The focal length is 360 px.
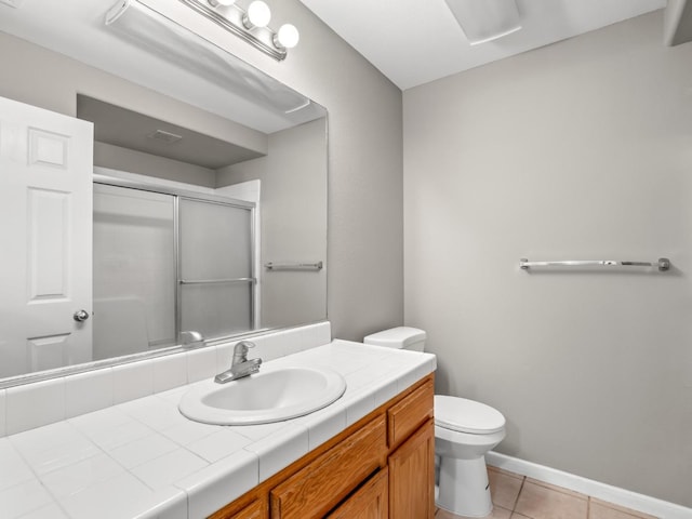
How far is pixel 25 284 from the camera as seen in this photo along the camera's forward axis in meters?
0.87

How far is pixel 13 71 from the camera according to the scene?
861 millimetres

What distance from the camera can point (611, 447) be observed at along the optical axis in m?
1.82

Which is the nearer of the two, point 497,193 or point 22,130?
point 22,130

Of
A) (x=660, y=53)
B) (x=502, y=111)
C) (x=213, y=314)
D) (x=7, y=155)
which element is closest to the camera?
(x=7, y=155)

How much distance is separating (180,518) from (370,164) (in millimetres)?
1879

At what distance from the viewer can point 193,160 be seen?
1.25 meters

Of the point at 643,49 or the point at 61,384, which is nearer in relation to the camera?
the point at 61,384

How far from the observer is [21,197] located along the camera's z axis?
0.86 meters

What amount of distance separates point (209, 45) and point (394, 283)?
1.62m

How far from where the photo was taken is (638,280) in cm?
175

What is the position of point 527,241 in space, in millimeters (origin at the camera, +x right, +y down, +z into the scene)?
(1017, -100, 2041)

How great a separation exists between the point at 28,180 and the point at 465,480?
6.63 feet

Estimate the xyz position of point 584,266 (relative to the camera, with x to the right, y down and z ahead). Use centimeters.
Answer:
(122, 4, 187)

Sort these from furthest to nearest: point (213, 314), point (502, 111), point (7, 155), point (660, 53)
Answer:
point (502, 111), point (660, 53), point (213, 314), point (7, 155)

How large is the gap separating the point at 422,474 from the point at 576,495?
1077mm

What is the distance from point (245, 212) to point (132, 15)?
693 millimetres

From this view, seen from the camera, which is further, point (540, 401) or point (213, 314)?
point (540, 401)

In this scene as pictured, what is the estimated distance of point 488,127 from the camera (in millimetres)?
2166

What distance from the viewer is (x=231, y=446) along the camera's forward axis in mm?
757

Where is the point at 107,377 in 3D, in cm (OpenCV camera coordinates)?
(-64, 32, 98)

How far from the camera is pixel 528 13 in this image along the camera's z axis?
1751 mm

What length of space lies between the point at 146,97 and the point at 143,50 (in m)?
0.14
